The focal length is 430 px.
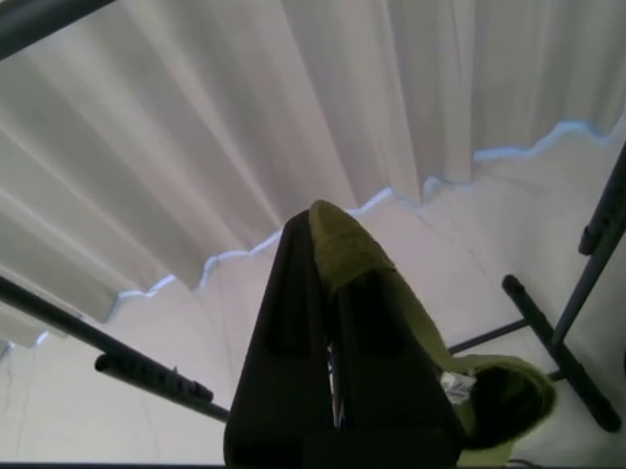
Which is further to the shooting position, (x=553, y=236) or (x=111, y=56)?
(x=553, y=236)

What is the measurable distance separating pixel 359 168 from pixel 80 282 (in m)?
1.022

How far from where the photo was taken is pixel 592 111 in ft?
4.304

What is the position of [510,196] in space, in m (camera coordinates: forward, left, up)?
(1.332, -0.601, 0.117)

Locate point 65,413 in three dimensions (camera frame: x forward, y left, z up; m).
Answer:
(1.352, 0.836, -0.609)

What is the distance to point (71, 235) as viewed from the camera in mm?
1214

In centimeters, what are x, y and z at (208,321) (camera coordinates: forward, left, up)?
(139.2, 35.3, -29.2)

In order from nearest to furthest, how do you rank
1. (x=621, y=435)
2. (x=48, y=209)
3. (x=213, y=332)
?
(x=621, y=435) < (x=48, y=209) < (x=213, y=332)

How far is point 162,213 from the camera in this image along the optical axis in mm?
1264

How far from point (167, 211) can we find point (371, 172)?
649 mm

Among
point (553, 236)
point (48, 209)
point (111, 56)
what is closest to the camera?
point (111, 56)

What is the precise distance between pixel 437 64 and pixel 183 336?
3.654ft

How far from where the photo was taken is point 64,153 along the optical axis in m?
0.971

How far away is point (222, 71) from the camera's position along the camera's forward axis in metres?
0.944

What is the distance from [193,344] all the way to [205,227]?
38.9 centimetres

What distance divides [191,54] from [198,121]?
0.198m

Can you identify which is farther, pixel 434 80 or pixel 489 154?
pixel 489 154

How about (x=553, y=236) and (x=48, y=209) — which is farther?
(x=553, y=236)

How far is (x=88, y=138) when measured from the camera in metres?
0.995

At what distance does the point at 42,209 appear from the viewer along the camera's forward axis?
43.51 inches

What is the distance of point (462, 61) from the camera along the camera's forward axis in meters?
1.034

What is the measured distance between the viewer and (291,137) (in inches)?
45.89

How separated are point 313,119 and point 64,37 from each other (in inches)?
23.39
